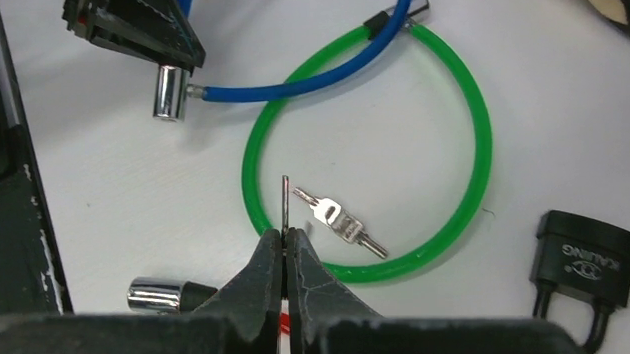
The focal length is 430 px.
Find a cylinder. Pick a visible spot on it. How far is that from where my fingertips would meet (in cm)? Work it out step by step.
Where the fingertips would meet: pixel (286, 237), depth ≈ 15.0 cm
Cylinder: pixel (166, 105), depth ≈ 33.8 cm
Ahead = object depth − fingertip depth = 33.8 − 15.0 = 18.8 cm
Right of the fingertips ≈ -9.6 cm
Down from the fingertips ≈ -8.2 cm
Straight-line distance = √(ahead² + right² + down²) = √(18.8² + (-9.6)² + (-8.2)²) = 22.6 cm
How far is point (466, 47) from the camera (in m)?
0.37
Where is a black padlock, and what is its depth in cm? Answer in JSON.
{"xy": [587, 262], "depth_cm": 26.6}
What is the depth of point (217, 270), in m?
0.32
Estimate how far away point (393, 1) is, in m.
0.40
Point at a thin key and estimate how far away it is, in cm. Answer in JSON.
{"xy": [284, 199], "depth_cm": 33.2}
